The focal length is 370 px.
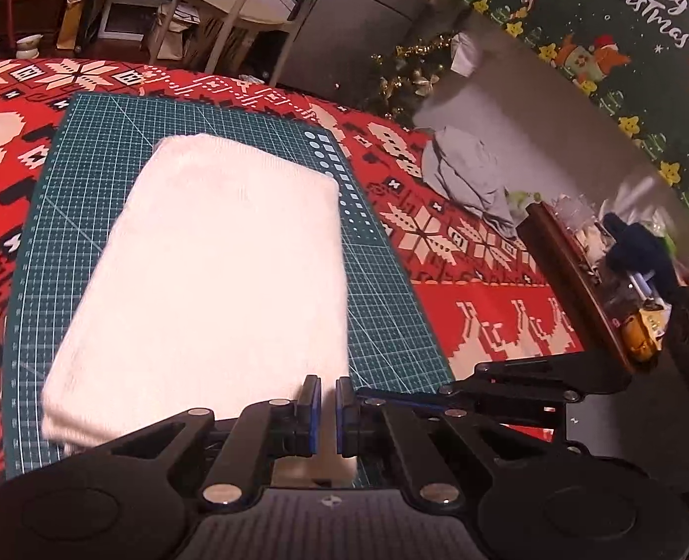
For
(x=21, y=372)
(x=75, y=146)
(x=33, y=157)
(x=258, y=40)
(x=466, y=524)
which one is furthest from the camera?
(x=258, y=40)

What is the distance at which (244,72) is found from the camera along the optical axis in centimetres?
159.7

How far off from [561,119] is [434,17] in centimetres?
85.1

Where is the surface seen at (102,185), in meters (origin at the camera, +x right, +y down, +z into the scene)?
(-0.176, -0.072, 0.222)

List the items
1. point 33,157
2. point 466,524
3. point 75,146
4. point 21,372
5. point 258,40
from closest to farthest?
point 466,524 → point 21,372 → point 33,157 → point 75,146 → point 258,40

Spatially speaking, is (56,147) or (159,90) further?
(159,90)

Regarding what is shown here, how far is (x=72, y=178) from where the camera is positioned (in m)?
0.209

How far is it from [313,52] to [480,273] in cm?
160.9

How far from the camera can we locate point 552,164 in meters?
1.121

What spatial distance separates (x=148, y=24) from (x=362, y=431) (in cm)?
207.1

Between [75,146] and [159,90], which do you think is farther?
[159,90]

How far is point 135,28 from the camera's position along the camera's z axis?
4.363 ft

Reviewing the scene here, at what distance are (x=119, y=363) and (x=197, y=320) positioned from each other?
0.137 ft

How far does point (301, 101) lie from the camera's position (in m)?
0.466

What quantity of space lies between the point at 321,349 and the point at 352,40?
6.008 feet

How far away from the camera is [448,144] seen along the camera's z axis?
0.535m

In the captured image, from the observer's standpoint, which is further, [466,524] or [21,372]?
[21,372]

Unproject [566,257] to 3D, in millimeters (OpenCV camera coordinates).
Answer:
(528, -59, 761)

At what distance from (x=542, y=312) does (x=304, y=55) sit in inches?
64.80

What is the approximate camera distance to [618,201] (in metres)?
0.870

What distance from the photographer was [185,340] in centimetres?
14.5

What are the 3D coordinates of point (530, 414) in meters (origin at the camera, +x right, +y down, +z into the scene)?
(0.093, 0.065, 0.157)

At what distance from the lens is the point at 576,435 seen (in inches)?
4.86
